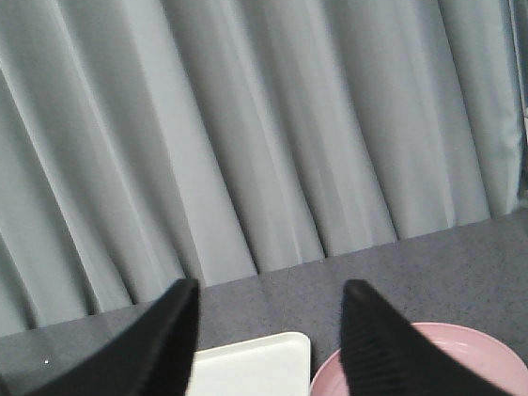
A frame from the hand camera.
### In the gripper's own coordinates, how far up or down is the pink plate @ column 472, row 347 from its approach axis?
Down by 23.6 centimetres.

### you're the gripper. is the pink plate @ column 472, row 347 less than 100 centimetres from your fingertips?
Yep.

